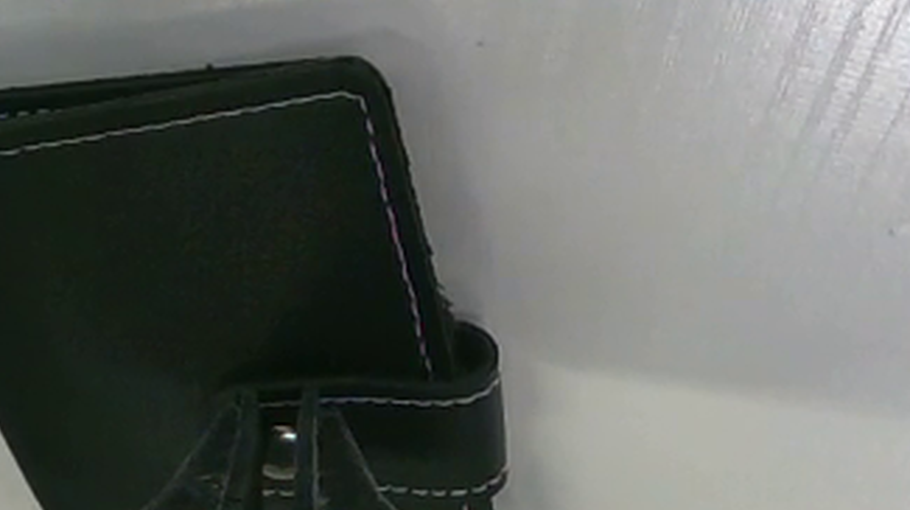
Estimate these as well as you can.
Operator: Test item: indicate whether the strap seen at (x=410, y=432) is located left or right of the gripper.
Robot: right
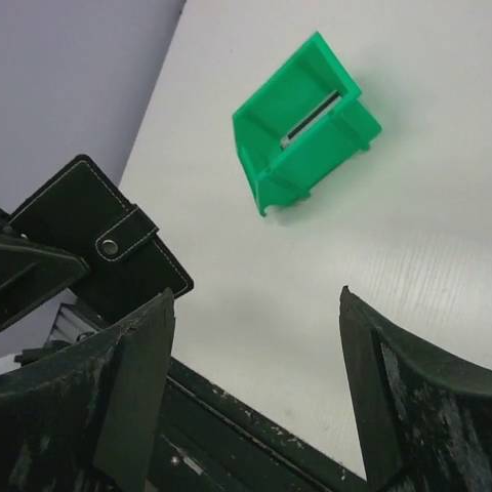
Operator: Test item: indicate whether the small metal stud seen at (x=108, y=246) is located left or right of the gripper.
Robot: left
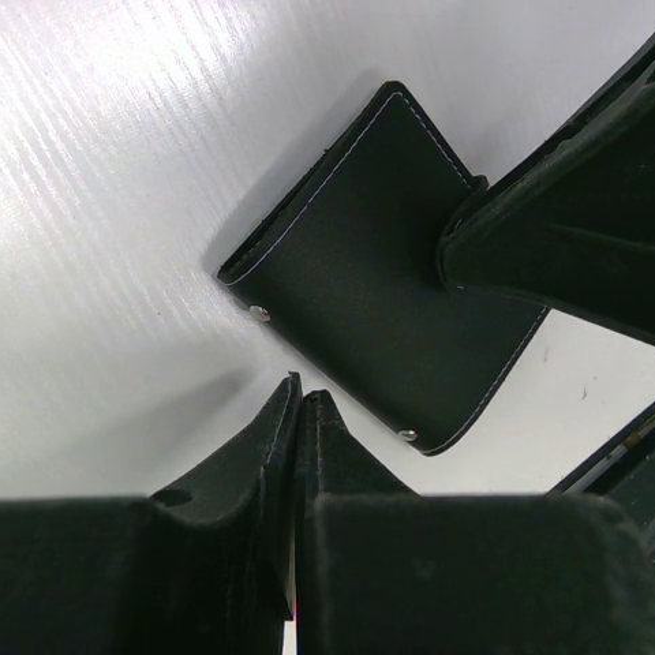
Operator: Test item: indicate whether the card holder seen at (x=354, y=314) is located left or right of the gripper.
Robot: right
